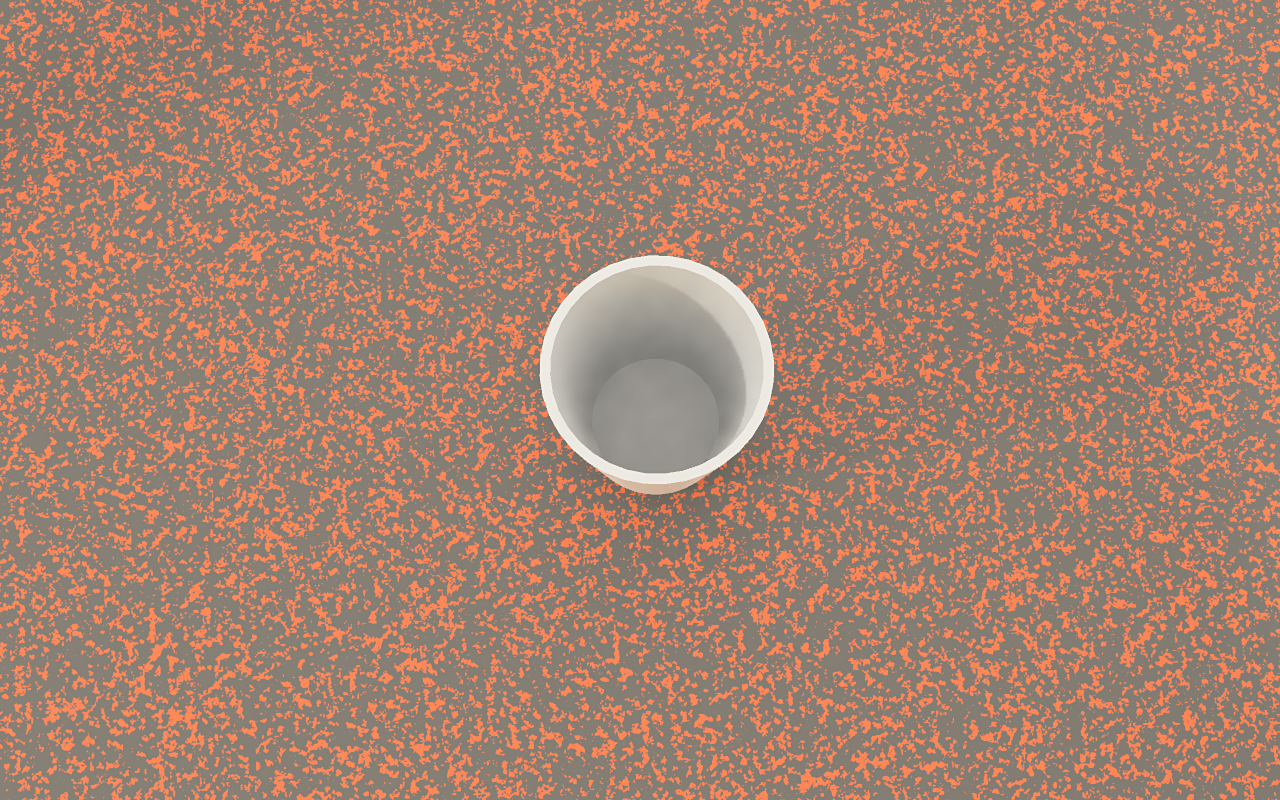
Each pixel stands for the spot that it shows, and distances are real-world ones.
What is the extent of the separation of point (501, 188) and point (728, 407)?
0.363ft

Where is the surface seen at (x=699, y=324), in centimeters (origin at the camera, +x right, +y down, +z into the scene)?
(1.8, -2.3, 62.7)

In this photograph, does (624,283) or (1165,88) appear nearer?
(624,283)

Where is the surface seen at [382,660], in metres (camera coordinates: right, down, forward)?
(-0.082, 0.083, 0.650)

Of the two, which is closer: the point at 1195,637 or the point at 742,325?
the point at 742,325

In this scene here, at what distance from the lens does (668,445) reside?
66.0 centimetres

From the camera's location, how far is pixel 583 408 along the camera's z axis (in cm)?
64.4

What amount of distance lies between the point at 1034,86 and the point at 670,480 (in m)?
0.209

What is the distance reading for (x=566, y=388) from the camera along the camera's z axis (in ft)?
2.012

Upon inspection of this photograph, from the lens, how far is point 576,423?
2.035 feet

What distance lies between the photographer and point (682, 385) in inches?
26.14

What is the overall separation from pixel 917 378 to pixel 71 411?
276 mm

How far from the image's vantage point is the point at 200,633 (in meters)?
0.652

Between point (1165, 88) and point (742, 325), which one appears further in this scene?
point (1165, 88)

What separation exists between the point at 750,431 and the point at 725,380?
6.1cm

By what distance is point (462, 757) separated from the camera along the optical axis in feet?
2.112

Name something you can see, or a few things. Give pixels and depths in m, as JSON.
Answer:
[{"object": "cup", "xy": [656, 372], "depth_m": 0.665}]

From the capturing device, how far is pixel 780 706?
64.7 centimetres
